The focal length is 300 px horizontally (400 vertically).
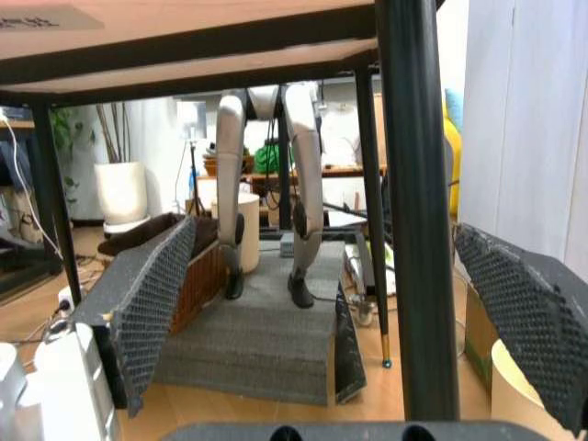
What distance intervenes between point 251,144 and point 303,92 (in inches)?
64.06

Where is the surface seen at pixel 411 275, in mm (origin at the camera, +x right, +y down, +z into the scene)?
(102, 33, 254)

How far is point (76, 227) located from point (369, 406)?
3.255 meters

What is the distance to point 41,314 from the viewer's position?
4.808ft

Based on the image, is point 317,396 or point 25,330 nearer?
point 317,396

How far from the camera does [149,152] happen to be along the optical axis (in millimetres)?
2789

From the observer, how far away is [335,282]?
1338 millimetres

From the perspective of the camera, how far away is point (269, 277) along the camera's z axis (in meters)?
1.424

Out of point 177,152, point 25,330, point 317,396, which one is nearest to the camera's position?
point 317,396

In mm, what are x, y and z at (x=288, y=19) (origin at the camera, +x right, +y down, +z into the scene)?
(-8, -276, 537)

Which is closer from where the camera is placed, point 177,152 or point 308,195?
point 308,195

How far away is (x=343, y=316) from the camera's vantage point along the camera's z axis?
1161mm

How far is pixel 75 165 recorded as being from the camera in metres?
2.929

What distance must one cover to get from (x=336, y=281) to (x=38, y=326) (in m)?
1.395

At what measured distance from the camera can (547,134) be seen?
92.3 cm

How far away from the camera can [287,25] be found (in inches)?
21.25

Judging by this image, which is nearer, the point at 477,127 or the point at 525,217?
the point at 525,217

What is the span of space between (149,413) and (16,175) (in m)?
1.882

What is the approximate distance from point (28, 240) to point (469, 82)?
2915mm

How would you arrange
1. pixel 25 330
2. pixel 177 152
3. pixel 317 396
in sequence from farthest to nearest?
pixel 177 152 → pixel 25 330 → pixel 317 396

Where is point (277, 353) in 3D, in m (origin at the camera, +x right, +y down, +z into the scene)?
(-0.048, 0.306, 0.937)

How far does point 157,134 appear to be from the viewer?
2.743 metres

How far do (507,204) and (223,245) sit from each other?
1.089 m
